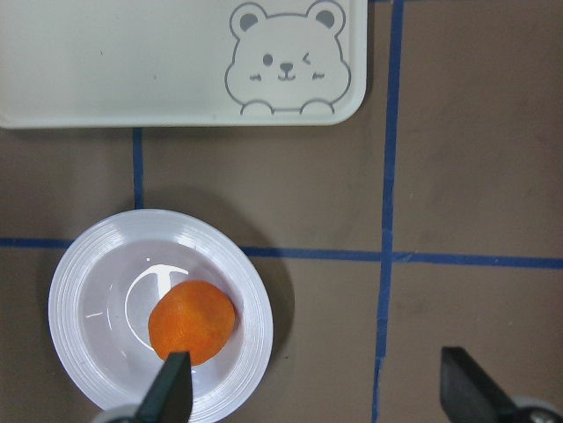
[request] A person stands in front of the camera, facing it. Which of their hands, left or right, is nearer to the plate at (114, 273)?
[reply] right
[request] Suppose the gripper grabbed at its current spot and missed the orange at (192, 319); from the camera's view, was the miss to the right or left of the orange at (192, 319)?
[reply] right
[request] To get the orange at (192, 319) more centred, should the arm rotate the camera a bit right?
[reply] no
